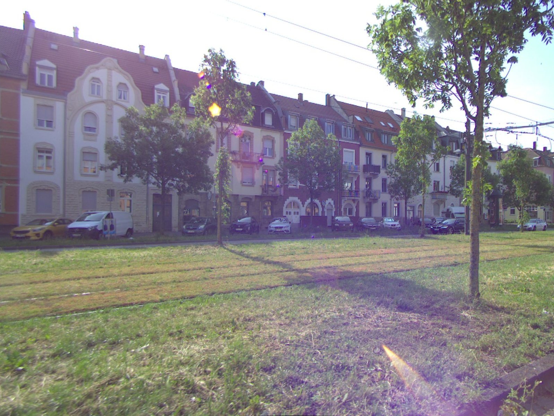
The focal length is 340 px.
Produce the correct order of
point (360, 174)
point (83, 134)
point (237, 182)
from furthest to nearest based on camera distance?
1. point (360, 174)
2. point (237, 182)
3. point (83, 134)

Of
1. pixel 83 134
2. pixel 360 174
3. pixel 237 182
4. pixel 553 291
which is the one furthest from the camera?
pixel 360 174

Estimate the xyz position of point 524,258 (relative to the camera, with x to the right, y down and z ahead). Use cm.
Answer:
(775, 152, 1024)

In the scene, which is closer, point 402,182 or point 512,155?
point 512,155

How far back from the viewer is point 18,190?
92.1ft

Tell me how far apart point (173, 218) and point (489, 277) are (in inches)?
1208

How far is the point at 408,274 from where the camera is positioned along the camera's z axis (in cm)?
764

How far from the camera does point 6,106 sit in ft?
91.0

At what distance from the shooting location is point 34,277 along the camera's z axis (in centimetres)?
778

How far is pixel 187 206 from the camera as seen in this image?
3935 centimetres

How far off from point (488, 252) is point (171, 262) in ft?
36.6

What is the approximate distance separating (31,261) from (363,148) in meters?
42.4

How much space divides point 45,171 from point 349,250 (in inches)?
1070

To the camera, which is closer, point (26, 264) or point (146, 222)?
point (26, 264)

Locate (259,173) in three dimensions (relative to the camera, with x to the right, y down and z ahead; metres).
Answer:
(-1.90, -3.59, 37.65)

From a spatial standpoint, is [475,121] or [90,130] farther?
[90,130]

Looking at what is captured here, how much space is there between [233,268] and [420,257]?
631 centimetres

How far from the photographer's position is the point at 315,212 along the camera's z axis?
4303cm

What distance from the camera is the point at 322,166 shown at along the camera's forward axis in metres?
34.4

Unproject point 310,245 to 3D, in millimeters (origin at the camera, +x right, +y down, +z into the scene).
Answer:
(1435, 1548, 14549)

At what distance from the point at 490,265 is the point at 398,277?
367 cm

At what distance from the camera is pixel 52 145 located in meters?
29.2

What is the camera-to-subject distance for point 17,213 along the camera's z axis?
28.0 meters
